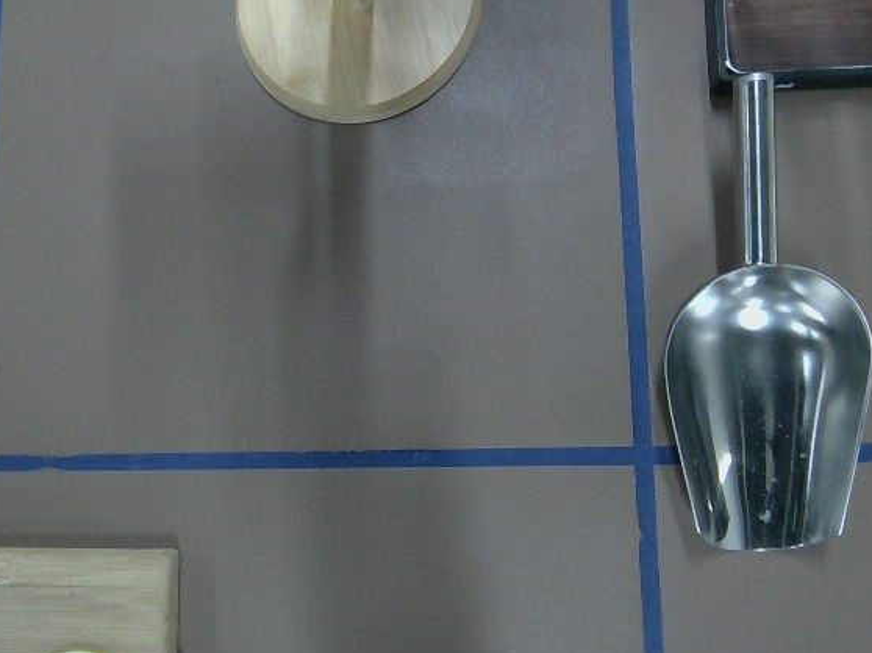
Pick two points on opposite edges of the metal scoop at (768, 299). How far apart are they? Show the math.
Real size ≈ 23.4 cm
Opposite edges: (768, 75), (768, 549)
Apparent size = 549 − 75 = 474 px
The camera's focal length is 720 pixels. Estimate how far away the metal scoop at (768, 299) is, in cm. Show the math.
Distance = focal length × real size / apparent size = 720 × 23.4 / 474 = 35.5 cm
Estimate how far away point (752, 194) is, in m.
0.35
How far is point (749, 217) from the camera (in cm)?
35.6
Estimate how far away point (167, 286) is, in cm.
43.6
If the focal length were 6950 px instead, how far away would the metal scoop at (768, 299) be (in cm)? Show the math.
Distance = focal length × real size / apparent size = 6950 × 23.4 / 474 = 343.1 cm
